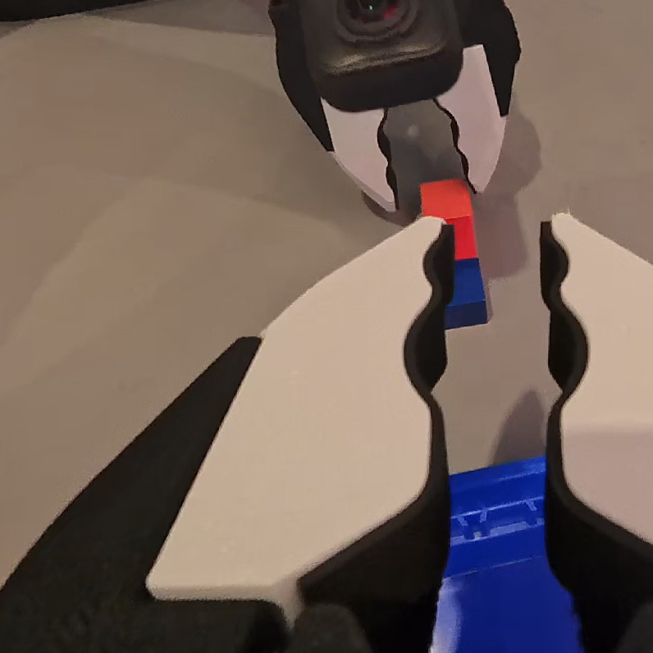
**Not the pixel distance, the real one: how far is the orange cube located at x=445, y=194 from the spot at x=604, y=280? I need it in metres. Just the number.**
0.249

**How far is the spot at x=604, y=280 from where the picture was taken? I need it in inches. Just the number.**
3.9

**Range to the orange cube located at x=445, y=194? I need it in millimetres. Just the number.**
339

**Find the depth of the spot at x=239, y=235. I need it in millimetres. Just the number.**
391

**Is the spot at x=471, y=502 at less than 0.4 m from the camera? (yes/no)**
Yes.

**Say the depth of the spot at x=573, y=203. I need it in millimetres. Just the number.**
345

